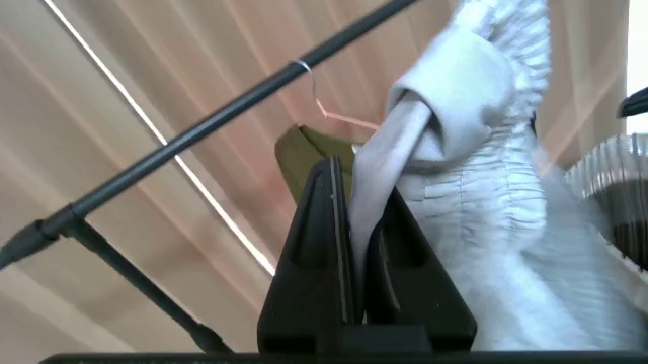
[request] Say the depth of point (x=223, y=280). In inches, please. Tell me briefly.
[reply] Approximately 29 inches.
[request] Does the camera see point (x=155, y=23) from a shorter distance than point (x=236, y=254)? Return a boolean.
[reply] True
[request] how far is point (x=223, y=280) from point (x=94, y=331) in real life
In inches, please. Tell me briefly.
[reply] About 11 inches, straight-line.
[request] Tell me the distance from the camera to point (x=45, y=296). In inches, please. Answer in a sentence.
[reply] I'd estimate 24 inches.
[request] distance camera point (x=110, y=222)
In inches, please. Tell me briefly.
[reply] About 24 inches.
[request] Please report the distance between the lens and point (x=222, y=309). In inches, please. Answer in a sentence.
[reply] It's 30 inches away.
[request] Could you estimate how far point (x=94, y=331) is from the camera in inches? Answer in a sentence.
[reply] It's about 27 inches away.
